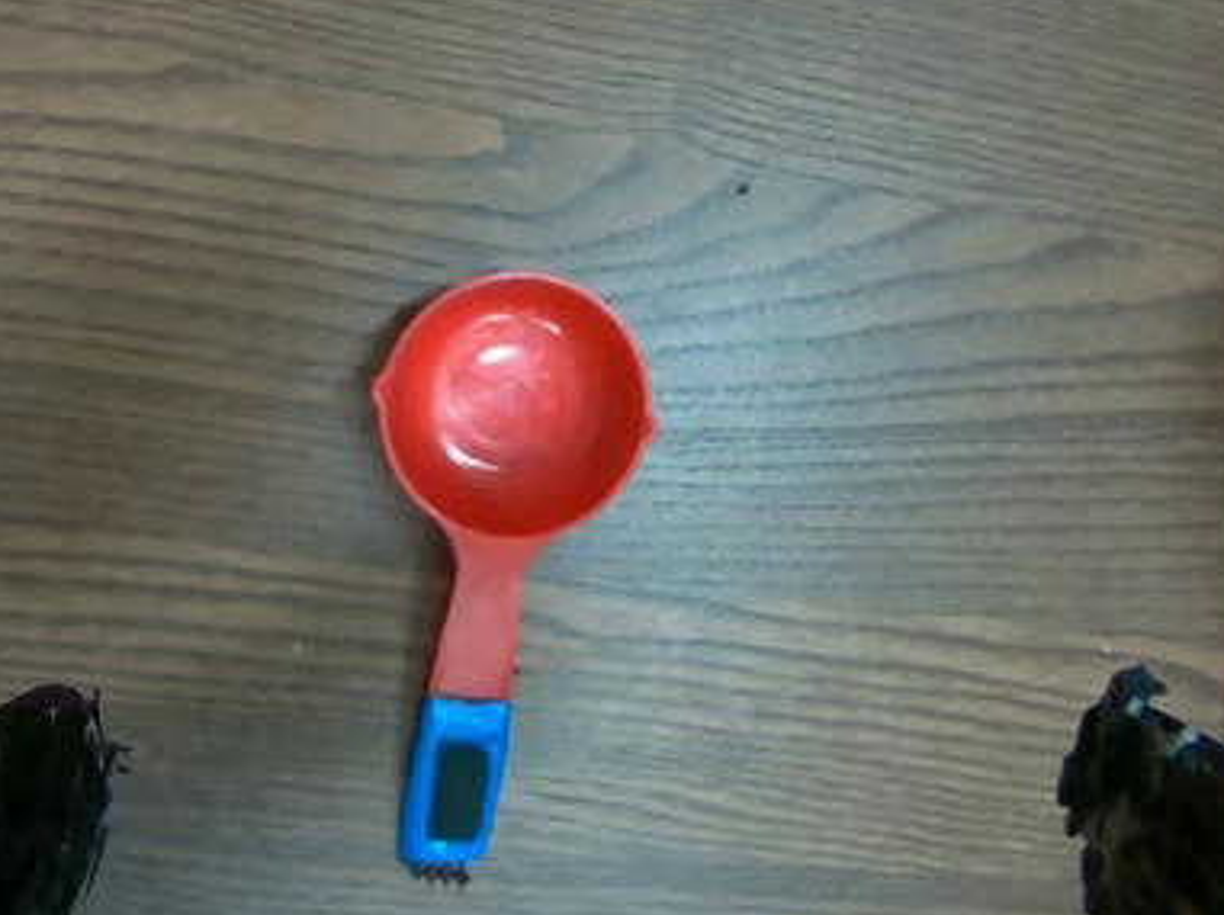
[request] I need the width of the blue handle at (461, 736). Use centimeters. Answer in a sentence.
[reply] The real width of the blue handle at (461, 736) is roughly 2.1 cm.
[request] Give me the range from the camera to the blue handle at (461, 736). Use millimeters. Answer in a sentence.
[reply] In camera coordinates, the blue handle at (461, 736) has a depth of 256 mm.
